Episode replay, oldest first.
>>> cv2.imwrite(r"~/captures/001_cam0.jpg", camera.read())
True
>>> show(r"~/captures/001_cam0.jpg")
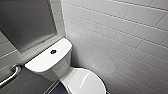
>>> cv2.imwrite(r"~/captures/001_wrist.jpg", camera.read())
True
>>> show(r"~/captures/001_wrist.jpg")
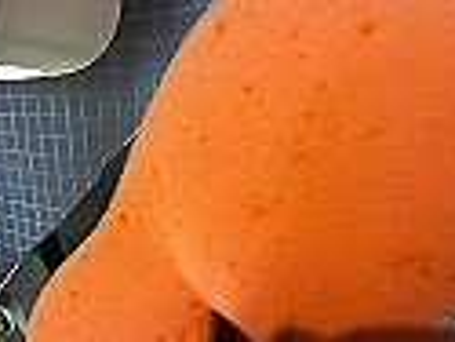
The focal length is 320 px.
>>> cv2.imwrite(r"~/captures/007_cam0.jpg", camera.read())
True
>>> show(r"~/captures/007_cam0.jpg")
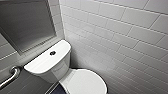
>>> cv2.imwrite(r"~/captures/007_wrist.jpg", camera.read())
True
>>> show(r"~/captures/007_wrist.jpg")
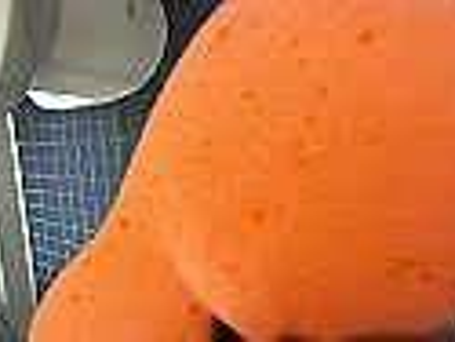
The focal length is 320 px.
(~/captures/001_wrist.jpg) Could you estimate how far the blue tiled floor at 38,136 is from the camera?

816 millimeters

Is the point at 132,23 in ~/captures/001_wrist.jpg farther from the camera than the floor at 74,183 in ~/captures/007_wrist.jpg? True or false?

false

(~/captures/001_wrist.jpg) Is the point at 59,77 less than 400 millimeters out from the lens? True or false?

false

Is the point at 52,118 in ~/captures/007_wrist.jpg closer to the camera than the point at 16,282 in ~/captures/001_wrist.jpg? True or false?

false

